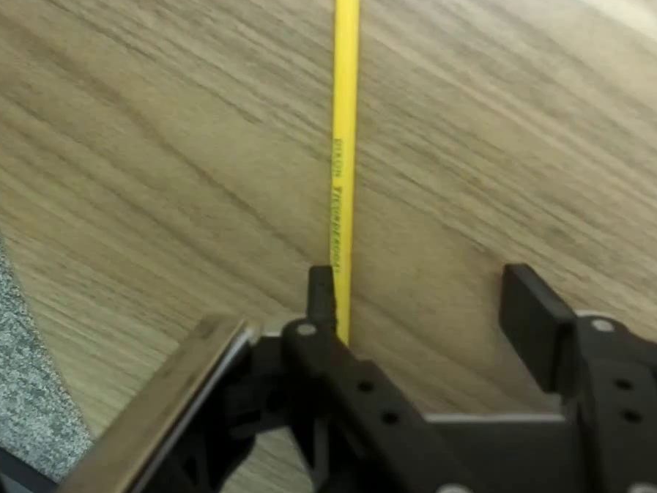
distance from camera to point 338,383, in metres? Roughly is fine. 0.10 metres
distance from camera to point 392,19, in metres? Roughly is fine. 0.16 metres
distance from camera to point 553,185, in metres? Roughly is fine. 0.17 metres
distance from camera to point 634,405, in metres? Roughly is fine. 0.09 metres
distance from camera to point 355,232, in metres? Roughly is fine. 0.18 metres
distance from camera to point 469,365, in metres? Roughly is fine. 0.19 metres
